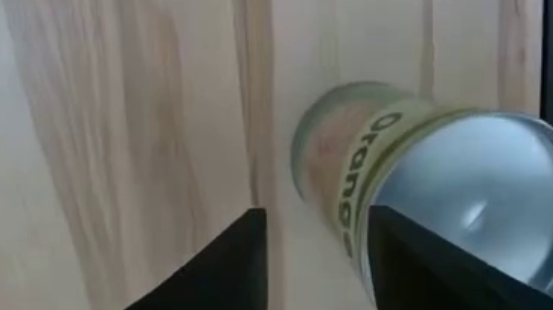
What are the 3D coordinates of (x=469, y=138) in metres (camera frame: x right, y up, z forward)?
(0.047, 0.004, 0.118)

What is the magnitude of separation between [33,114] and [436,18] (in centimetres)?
17.2

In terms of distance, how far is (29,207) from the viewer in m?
0.198

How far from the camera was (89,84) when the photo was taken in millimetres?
191

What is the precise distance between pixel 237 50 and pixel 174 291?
0.145 m

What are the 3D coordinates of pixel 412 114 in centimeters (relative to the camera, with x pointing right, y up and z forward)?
(3.7, 1.1, 13.1)

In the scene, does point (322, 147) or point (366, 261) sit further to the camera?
point (322, 147)

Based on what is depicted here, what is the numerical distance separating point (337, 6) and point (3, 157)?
149 mm

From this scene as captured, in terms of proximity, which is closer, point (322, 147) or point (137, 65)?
point (322, 147)

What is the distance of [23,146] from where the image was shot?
0.192 meters

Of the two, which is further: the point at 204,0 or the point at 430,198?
the point at 204,0

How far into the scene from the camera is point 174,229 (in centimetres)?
21.1

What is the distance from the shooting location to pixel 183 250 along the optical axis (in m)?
0.214

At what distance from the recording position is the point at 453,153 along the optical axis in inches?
4.68

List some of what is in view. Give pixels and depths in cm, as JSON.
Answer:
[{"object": "can", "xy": [433, 193], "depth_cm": 12.1}, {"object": "worktop", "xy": [59, 95], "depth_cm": 19.0}]

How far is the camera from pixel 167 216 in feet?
0.686

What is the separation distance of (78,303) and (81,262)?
1.9 centimetres

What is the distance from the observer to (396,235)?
0.294ft
